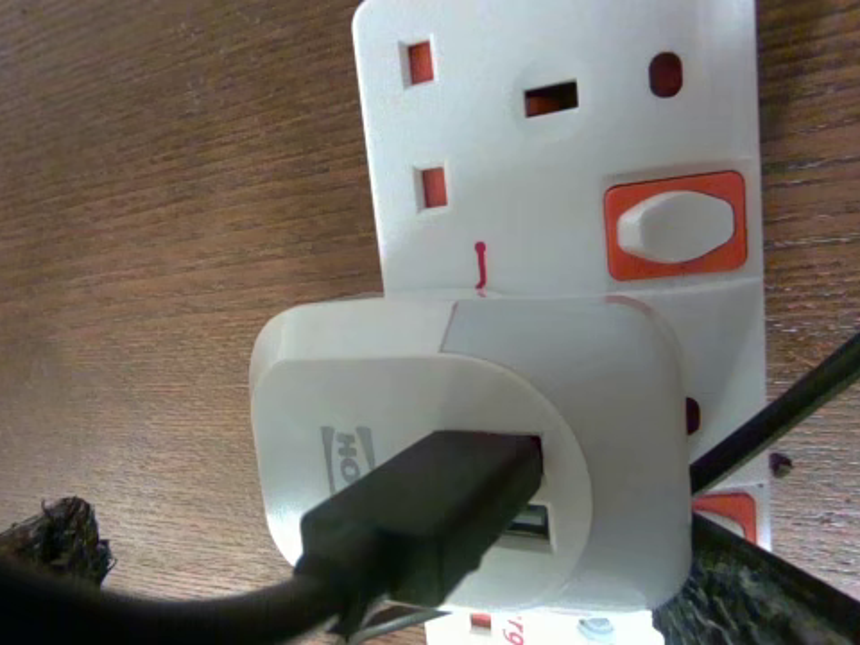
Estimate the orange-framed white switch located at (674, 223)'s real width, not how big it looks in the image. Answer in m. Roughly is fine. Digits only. 0.02
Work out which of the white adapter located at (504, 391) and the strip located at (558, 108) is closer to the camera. white adapter
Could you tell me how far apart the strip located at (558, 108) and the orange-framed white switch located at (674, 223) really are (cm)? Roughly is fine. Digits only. 3
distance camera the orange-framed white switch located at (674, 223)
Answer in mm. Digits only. 92
